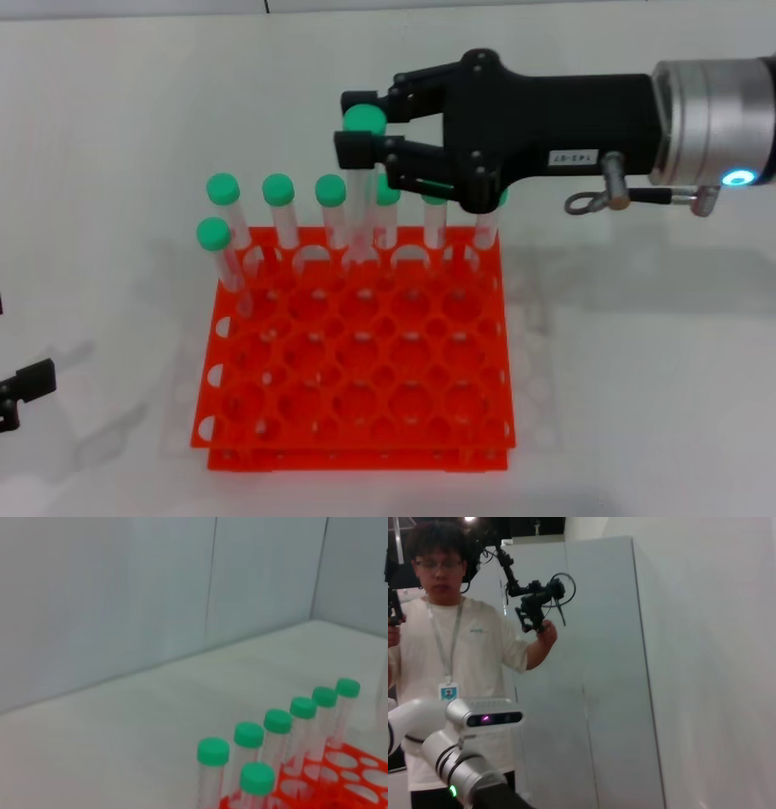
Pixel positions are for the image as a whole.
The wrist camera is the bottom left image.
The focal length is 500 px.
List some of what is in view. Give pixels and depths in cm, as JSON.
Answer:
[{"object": "rack", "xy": [367, 799], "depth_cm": 41.6}, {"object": "grey wall", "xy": [146, 570], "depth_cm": 68.3}]

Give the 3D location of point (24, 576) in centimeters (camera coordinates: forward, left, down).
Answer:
(54.6, 18.4, -9.4)

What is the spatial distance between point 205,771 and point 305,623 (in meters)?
0.79

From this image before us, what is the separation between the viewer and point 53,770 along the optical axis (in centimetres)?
48.6

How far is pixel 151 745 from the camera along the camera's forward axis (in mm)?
547

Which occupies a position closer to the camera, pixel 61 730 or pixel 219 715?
pixel 61 730

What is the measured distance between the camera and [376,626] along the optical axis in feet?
3.39

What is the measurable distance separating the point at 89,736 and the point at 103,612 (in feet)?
0.57

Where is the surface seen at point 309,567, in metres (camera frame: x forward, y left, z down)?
(1.042, -0.243, -0.200)

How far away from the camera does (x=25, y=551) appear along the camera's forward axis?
539 mm

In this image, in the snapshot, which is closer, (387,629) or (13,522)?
(13,522)

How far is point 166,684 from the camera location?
2.305 feet

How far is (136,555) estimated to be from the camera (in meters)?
0.66

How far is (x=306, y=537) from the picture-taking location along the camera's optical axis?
99.2cm

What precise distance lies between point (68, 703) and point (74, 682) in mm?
40

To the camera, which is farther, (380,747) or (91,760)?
(380,747)

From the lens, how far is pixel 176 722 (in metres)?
0.60

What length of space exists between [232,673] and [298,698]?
35.6 centimetres
